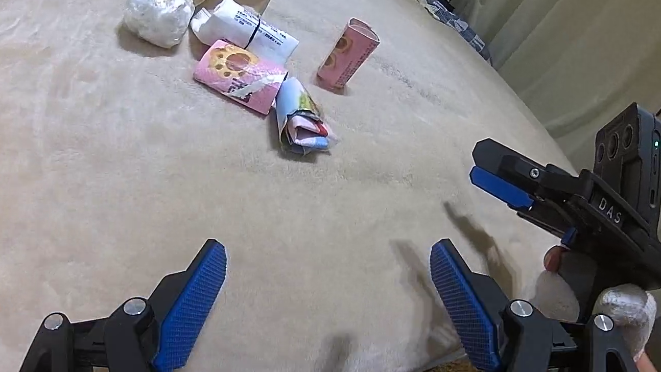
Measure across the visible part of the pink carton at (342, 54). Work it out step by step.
Physical span ≈ 2.9 cm
Edges: (333, 47), (359, 67)
Span in the image = sqrt((359 - 333)^2 + (67 - 47)^2) = 33 px
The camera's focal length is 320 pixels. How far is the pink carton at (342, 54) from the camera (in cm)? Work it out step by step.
Depth = focal length * physical span / span in the image = 320 * 2.9 / 33 = 28.1 cm
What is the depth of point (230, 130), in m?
0.191
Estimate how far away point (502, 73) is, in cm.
150.7
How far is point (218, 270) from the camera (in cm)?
11.2
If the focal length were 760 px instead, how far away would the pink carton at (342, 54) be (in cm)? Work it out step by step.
Depth = focal length * physical span / span in the image = 760 * 2.9 / 33 = 66.8 cm
